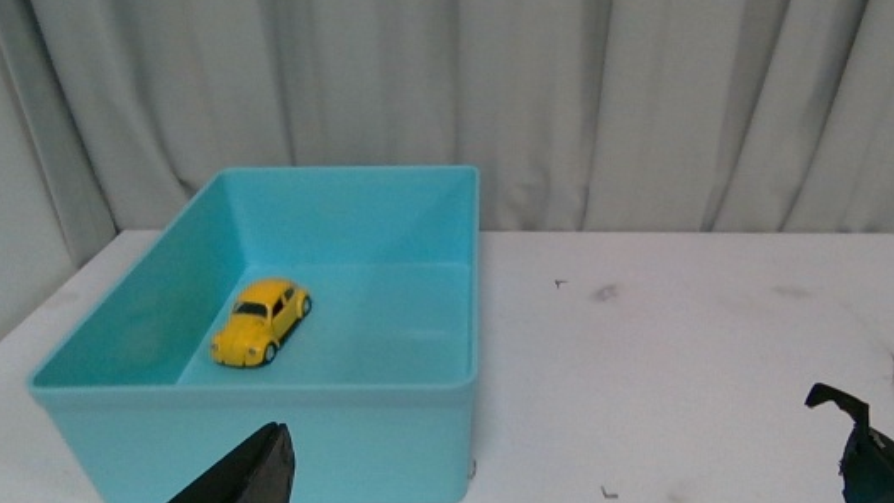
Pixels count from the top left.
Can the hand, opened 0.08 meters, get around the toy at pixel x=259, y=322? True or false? True.
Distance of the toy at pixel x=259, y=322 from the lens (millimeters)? 513 millimeters.
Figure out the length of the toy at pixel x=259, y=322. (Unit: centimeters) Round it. 8 centimeters.
